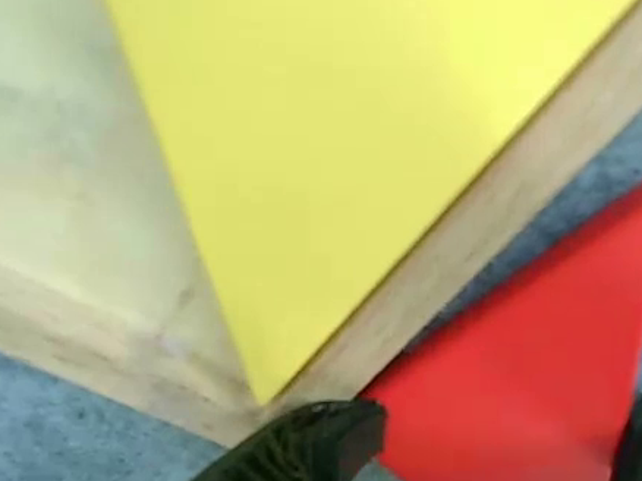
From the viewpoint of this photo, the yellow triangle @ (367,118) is 10 centimetres away.
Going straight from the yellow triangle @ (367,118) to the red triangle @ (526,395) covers 5 centimetres.
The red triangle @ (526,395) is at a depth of 11 centimetres.
